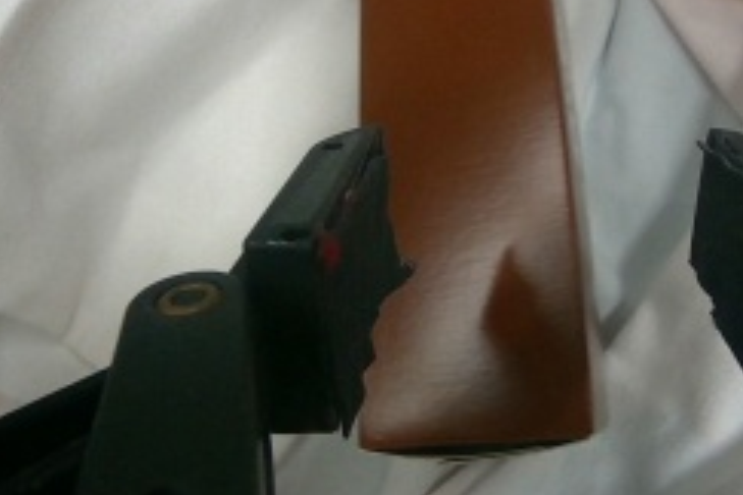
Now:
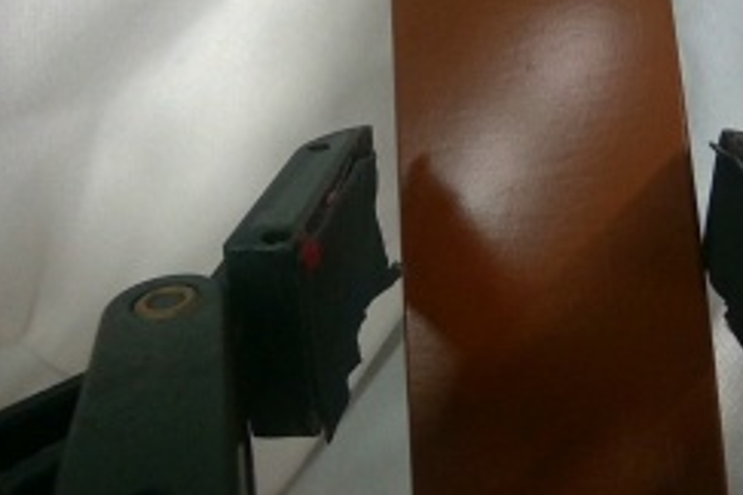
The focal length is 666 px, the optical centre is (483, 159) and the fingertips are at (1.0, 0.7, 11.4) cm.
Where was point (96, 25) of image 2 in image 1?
[144, 84]
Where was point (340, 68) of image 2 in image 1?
[333, 123]
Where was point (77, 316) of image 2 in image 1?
[110, 321]
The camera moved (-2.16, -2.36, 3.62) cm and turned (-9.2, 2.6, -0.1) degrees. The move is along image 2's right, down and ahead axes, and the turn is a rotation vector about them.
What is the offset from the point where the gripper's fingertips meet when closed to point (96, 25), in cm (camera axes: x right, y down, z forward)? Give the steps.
In image 1: (144, 84)
Lens distortion: small
Corrected for the turn = (144, 84) rotated by (9.2, -2.6, 0.1) degrees = (93, -31)
Parallax in y = -31 − 25 = -56 px
Pixels from centre = -31 − 159 = -190 px
Depth = (focal length × move down − pixels from centre × move ahead) / parallax = (666 × (-2.36) − (-190) × 3.62) / (-56) = (-1571.76 − (-687.8)) / (-56) = -883.96 / (-56) = 15.8 cm
Right of the camera = (x − centre x) × depth / focal length = (96 − 483) × 15.8 / 666 = -9.2 cm
Down from the camera = (y − centre y) × depth / focal length = (25 − 159) × 15.8 / 666 = -3.2 cm
Offset = (right, down, depth) − fingertips = (-9.2, -3.2, 15.8) − (1.0, 0.7, 11.4) = (-10.2, -3.9, 4.4) cm
Is that point where the fingertips would close? no
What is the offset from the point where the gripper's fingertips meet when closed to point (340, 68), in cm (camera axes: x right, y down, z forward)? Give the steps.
In image 1: (333, 123)
Lens distortion: small
Corrected for the turn = (333, 123) rotated by (9.2, -2.6, 0.1) degrees = (297, 12)
Parallax in y = 12 − 68 = -56 px
Pixels from centre = 12 − 159 = -147 px
Depth = (focal length × move down − pixels from centre × move ahead) / parallax = (666 × (-2.36) − (-147) × 3.62) / (-56) = (-1571.76 − (-532.14)) / (-56) = -1039.62 / (-56) = 18.6 cm
Right of the camera = (x − centre x) × depth / focal length = (340 − 483) × 18.6 / 666 = -4.0 cm
Down from the camera = (y − centre y) × depth / focal length = (68 − 159) × 18.6 / 666 = -2.5 cm
Offset = (right, down, depth) − fingertips = (-4.0, -2.5, 18.6) − (1.0, 0.7, 11.4) = (-5.0, -3.2, 7.2) cm
Is that point where the fingertips would close? no
